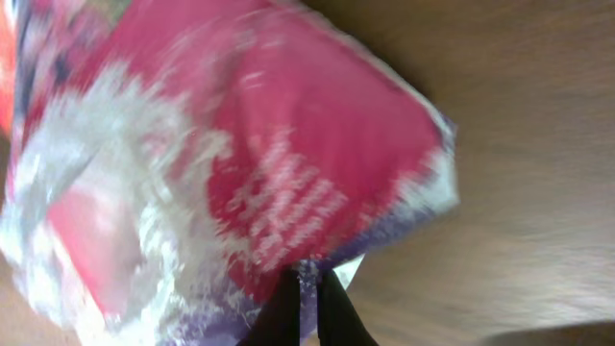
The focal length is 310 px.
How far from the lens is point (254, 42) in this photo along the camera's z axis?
0.108 metres

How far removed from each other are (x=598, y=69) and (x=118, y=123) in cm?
15.6

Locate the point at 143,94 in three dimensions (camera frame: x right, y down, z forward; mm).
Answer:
(-58, -28, 112)

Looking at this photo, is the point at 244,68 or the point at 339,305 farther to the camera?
the point at 244,68

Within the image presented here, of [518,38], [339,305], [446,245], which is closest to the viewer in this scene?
[339,305]

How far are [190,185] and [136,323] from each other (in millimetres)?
51

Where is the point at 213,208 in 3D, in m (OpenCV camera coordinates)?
(-0.030, 0.012, 0.104)

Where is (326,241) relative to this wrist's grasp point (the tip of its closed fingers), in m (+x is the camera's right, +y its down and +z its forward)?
(0.007, -0.013, 0.003)

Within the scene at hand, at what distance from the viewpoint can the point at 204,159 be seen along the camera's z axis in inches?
4.19

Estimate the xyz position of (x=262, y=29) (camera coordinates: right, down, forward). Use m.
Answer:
(-0.014, -0.049, 0.107)

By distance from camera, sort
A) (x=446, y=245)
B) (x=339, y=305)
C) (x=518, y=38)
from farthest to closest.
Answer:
(x=446, y=245) → (x=518, y=38) → (x=339, y=305)

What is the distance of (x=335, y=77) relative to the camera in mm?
103

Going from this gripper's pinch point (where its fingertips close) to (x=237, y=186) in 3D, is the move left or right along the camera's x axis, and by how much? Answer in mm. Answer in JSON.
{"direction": "left", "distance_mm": 22}

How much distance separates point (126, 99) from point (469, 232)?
13.6 cm

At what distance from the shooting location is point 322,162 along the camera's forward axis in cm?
10.1

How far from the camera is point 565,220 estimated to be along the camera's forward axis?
10.4 cm

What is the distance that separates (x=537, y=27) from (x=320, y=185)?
0.267 ft

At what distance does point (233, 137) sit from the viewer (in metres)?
0.106

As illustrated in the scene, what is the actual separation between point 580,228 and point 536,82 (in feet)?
0.169

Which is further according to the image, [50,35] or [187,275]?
[50,35]

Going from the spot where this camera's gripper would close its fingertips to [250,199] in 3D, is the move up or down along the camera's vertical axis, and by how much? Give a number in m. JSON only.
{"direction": "up", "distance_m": 0.026}

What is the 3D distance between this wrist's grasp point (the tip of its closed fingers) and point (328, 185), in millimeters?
32

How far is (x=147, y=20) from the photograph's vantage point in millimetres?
115

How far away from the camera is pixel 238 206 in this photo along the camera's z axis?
0.103m

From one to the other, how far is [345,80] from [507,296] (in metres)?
0.101

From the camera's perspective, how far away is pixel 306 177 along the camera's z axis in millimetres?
100

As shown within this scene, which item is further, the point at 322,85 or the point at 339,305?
the point at 322,85
